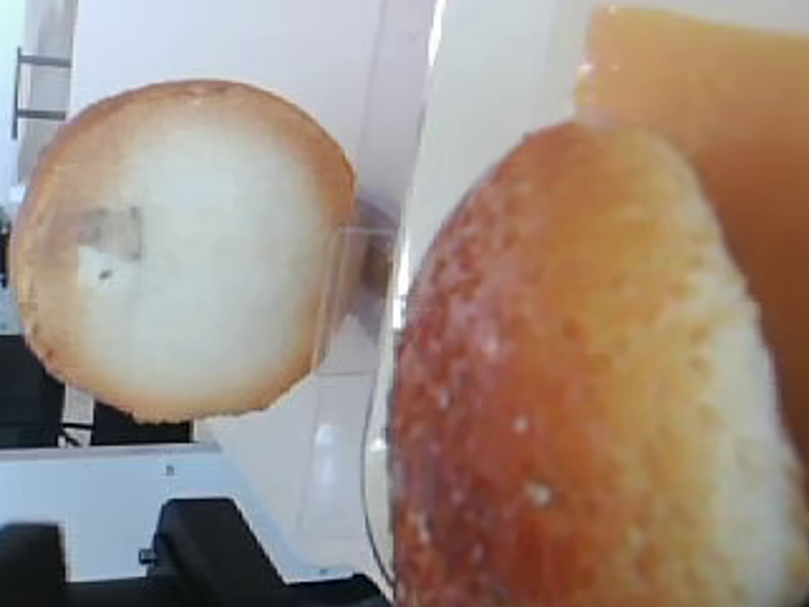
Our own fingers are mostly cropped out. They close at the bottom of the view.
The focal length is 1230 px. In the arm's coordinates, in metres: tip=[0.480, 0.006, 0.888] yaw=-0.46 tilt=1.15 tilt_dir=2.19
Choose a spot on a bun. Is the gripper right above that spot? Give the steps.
Bun: at (185, 212)
Spot straight below the gripper: (436, 599)
Gap right in the image ~ -0.195 m
Gap up in the image ~ 0.073 m
Image right, in the arm's axes = (cos(yaw), sin(yaw)) = (cos(-0.46), sin(-0.46)) = (0.896, -0.444)
Image up, in the arm's axes = (-sin(yaw), cos(yaw)) = (0.444, 0.896)
Move = gap right * image right + gap up * image up = -0.195 * (0.896, -0.444) + 0.073 * (0.444, 0.896) = (-0.142, 0.152) m
Goal = tip + move = (0.480, 0.006) + (-0.142, 0.152) = (0.338, 0.158) m
Length of the move = sqrt((-0.142)**2 + 0.152**2) = 0.208 m
Lined up (within 0.02 m)? 0.208 >= 0.02, so no
